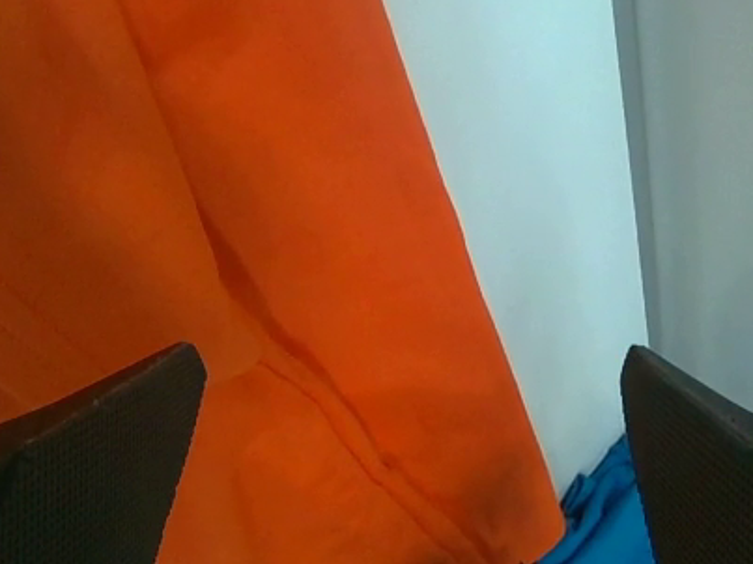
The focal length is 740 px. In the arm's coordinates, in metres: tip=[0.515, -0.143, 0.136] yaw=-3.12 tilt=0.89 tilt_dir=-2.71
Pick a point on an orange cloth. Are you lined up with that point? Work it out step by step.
Orange cloth: at (129, 129)
Where the gripper would land if lowered straight down: (128, 193)
Offset right in the picture: about 0.005 m
Offset up in the picture: about 0.018 m
Picture right, in the arm's axes = (cos(yaw), sin(yaw)) = (cos(-3.12), sin(-3.12)) = (-1.000, -0.022)
Picture up, in the arm's axes = (-sin(yaw), cos(yaw)) = (0.022, -1.000)
Move = offset right * picture right + offset up * picture up = 0.005 * (-1.000, -0.022) + 0.018 * (0.022, -1.000) = (-0.005, -0.018) m
Target = tip + move = (0.515, -0.143) + (-0.005, -0.018) = (0.510, -0.161) m
Distance to move = sqrt((-0.005)^2 + (-0.018)^2) = 0.019 m
Lined up (within 0.02 m)? 0.019 < 0.02, so yes
